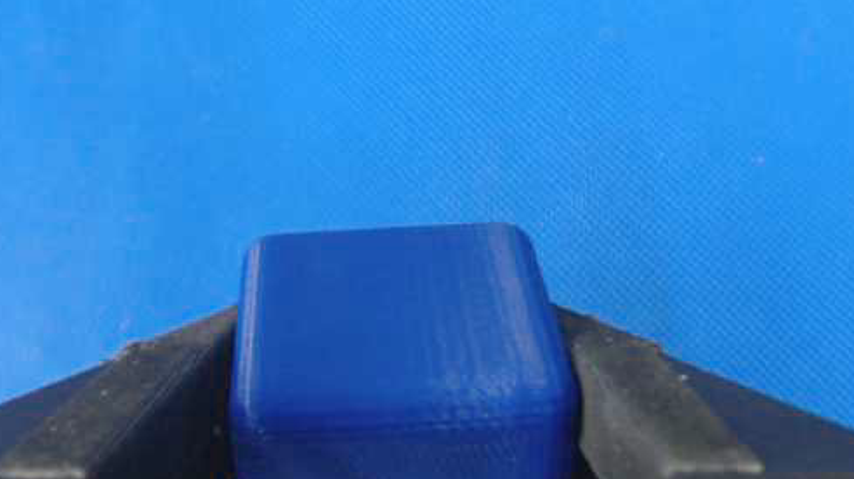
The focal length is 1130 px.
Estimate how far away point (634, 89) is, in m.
0.224
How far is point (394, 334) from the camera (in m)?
0.117
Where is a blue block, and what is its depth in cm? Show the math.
Location: (407, 389)
Endpoints: (232, 432), (574, 414)
Apparent size = sqrt((574 - 232)**2 + (432 - 414)**2) = 342 px
Physical size ~ 3.4 cm
Depth = focal length * physical size / apparent size = 1130 * 3.4 / 342 = 11.2 cm
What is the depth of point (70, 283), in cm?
21.6
